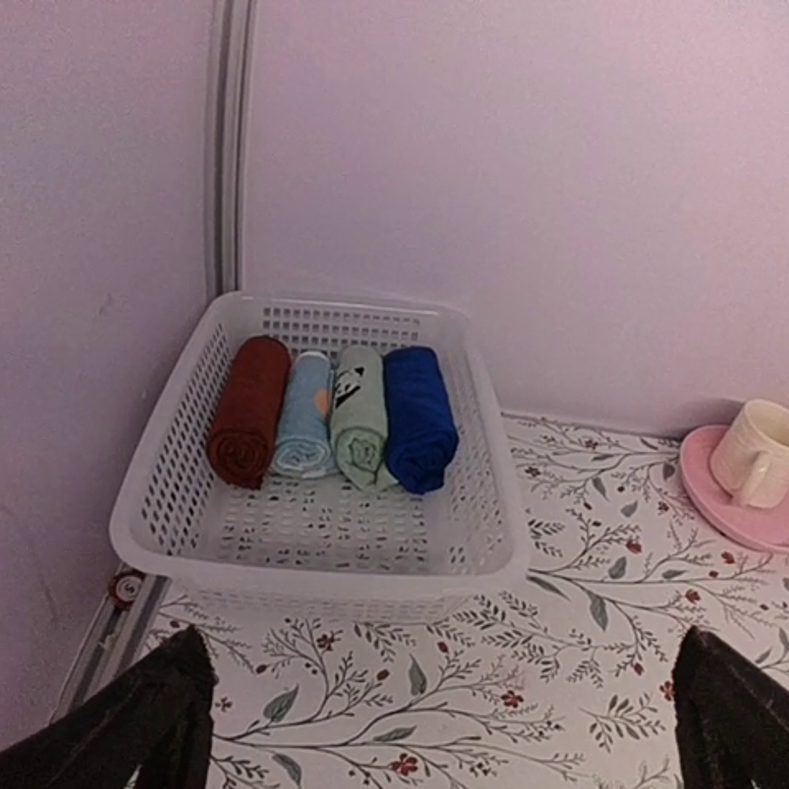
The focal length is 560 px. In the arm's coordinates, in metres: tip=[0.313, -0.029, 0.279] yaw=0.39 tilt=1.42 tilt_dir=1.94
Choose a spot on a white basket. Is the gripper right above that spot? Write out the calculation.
White basket: at (309, 549)
Spot straight below the gripper: below the picture
Gap right in the picture ~ -0.061 m
Gap up in the picture ~ 0.234 m
Picture right, in the arm's axes = (cos(yaw), sin(yaw)) = (cos(0.39), sin(0.39)) = (0.925, 0.380)
Picture up, in the arm's axes = (-sin(yaw), cos(yaw)) = (-0.380, 0.925)
Move = gap right * picture right + gap up * picture up = -0.061 * (0.925, 0.380) + 0.234 * (-0.380, 0.925) = (-0.145, 0.193) m
Goal = tip + move = (0.313, -0.029) + (-0.145, 0.193) = (0.168, 0.164) m
Length of the move = sqrt((-0.145)**2 + 0.193**2) = 0.241 m
Lined up (within 0.02 m)? 0.241 >= 0.02, so no
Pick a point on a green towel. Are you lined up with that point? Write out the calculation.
Green towel: at (357, 418)
Spot straight below the gripper: below the picture
Gap right in the picture ~ -0.038 m
Gap up in the picture ~ 0.326 m
Picture right, in the arm's axes = (cos(yaw), sin(yaw)) = (cos(0.39), sin(0.39)) = (0.925, 0.380)
Picture up, in the arm's axes = (-sin(yaw), cos(yaw)) = (-0.380, 0.925)
Move = gap right * picture right + gap up * picture up = -0.038 * (0.925, 0.380) + 0.326 * (-0.380, 0.925) = (-0.159, 0.287) m
Goal = tip + move = (0.313, -0.029) + (-0.159, 0.287) = (0.154, 0.258) m
Length of the move = sqrt((-0.159)**2 + 0.287**2) = 0.328 m
Lined up (within 0.02 m)? 0.328 >= 0.02, so no
